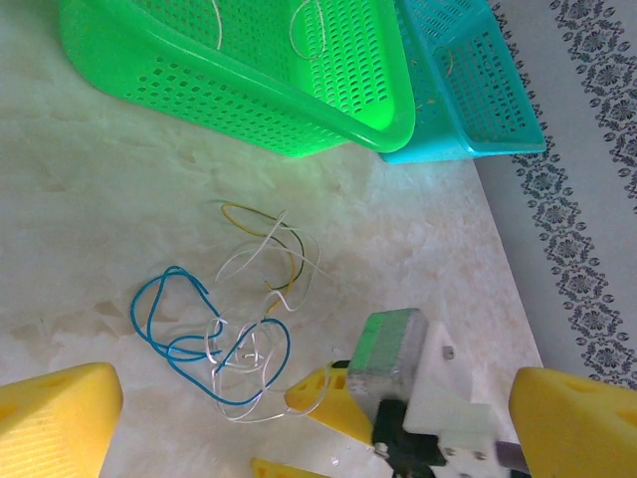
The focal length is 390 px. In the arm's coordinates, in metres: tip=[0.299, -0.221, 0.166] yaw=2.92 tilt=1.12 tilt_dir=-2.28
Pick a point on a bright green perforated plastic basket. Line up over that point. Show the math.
Bright green perforated plastic basket: pixel (155, 42)
Going straight down, the gripper lands at: (100, 409)
Error right in the image ≈ -0.043 m, ignoring height (the point only appears right of the landing spot because of the viewpoint)
Error up in the image ≈ 0.137 m
Image right, in the arm's axes = (cos(yaw), sin(yaw)) = (cos(2.92), sin(2.92)) = (-0.976, 0.220)
Image up, in the arm's axes = (-sin(yaw), cos(yaw)) = (-0.220, -0.976)
Move = error right · image right + error up · image up = -0.043 · (-0.976, 0.220) + 0.137 · (-0.220, -0.976) = (0.012, -0.143) m
New position = tip + move = (0.299, -0.221) + (0.012, -0.143) = (0.311, -0.364) m
Length of the move = √(0.012² + (-0.143)²) = 0.144 m
Lined up to begin with (within 0.02 m)? 0.144 ≥ 0.02, so no
